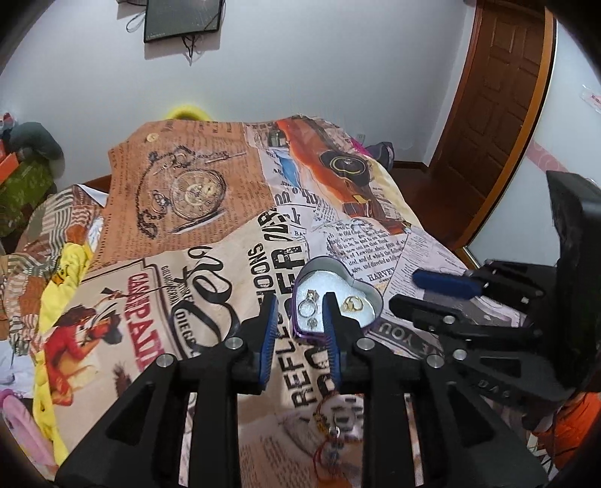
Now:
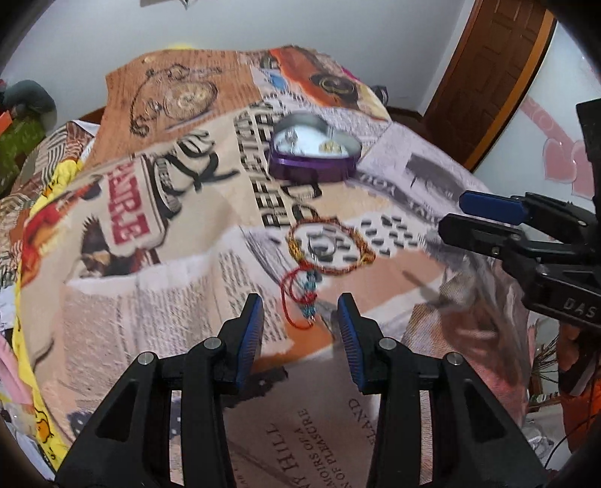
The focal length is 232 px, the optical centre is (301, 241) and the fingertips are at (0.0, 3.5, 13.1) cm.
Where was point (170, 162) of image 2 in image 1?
[189, 311]
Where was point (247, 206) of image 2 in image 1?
[277, 388]
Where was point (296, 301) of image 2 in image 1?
[324, 466]
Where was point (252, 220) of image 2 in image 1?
[284, 403]
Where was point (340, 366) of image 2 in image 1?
out of view
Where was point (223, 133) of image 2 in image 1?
[239, 272]
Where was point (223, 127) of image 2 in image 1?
[238, 258]
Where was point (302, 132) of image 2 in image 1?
[323, 283]
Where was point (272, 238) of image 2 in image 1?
[302, 417]
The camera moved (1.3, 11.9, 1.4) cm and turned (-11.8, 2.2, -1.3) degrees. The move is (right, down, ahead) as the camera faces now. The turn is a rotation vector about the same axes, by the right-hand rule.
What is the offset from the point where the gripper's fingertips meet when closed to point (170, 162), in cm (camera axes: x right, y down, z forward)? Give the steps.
Same point in image 1: (189, 311)
Lens distortion: too large to triangulate
Estimated depth ≈ 22.4 cm
Right of the camera ≈ -15.0 cm
Down from the camera ≈ -9.1 cm
From the fingertips = (right, down, depth) - fingertips = (-15.0, -9.1, 22.4) - (0.0, 3.5, 13.1) = (-15.0, -12.6, 9.3) cm
Between the fingers? no
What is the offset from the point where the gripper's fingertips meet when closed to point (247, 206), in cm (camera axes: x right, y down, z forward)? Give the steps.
Same point in image 1: (277, 388)
Lens distortion: too large to triangulate
Estimated depth ≈ 18.0 cm
Right of the camera = (x - centre x) × depth / focal length = (247 - 301) × 18.0 / 232 = -4.2 cm
Down from the camera = (y - centre y) × depth / focal length = (206 - 241) × 18.0 / 232 = -2.7 cm
From the fingertips = (right, down, depth) - fingertips = (-4.2, -2.7, 18.0) - (0.0, 3.5, 13.1) = (-4.2, -6.2, 4.9) cm
Between the fingers? no
